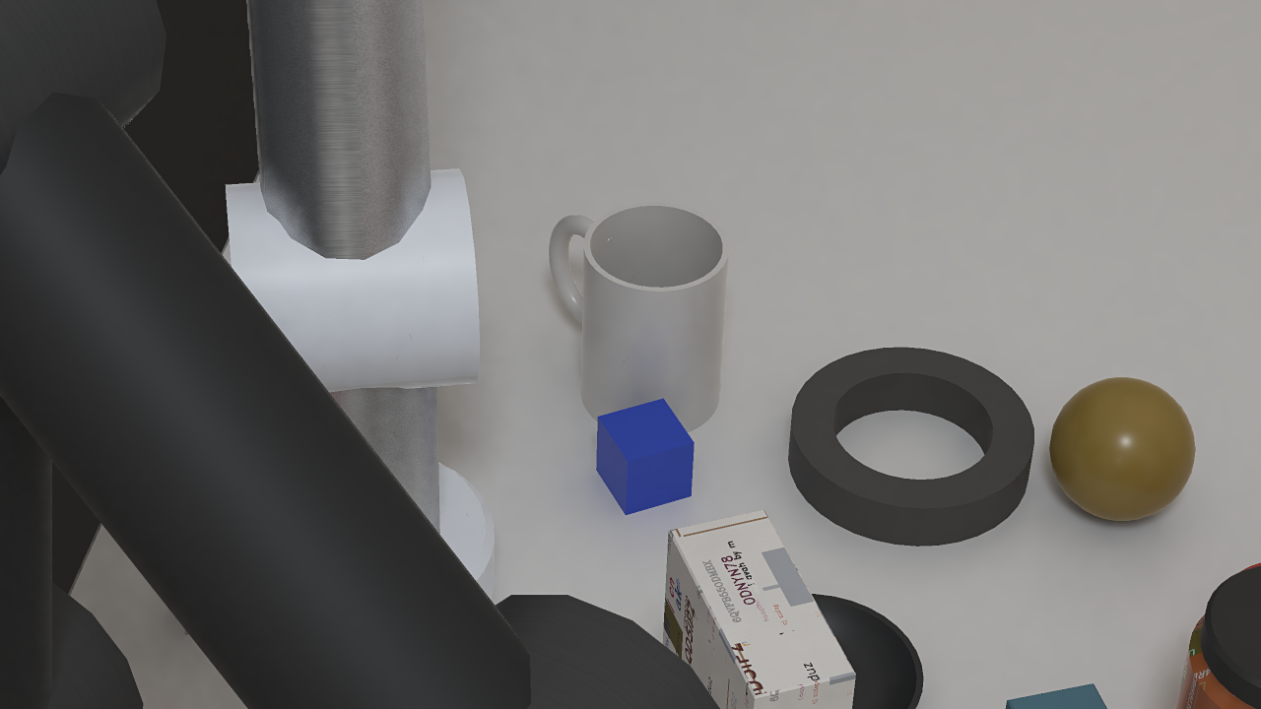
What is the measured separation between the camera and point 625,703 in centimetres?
73.0

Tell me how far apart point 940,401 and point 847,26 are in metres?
0.34

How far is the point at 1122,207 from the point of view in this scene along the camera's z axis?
1488 millimetres

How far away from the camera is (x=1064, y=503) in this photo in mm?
1308

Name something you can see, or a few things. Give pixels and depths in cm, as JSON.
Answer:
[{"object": "ball", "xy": [1122, 449], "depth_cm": 125.5}, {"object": "block", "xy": [644, 456], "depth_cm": 127.4}]

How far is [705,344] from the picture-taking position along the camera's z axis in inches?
51.55

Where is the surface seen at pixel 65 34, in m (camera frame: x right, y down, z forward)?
(-0.144, -0.082, 0.709)

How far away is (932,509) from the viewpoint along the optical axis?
126.8 cm

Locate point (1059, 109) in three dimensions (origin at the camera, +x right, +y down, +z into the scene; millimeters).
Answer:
(241, -137, 1556)

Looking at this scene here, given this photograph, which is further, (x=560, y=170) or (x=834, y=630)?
(x=560, y=170)

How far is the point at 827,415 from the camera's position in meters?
1.31

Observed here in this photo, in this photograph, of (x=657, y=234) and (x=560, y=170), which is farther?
(x=560, y=170)

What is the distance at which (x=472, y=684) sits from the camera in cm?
71.5

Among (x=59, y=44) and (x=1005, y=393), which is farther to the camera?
(x=1005, y=393)

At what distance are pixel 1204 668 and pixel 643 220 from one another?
0.39 m

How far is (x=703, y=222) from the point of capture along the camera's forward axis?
1.32 m

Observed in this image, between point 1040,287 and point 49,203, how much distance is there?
81.7 centimetres

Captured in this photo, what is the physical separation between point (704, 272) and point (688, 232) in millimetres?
21
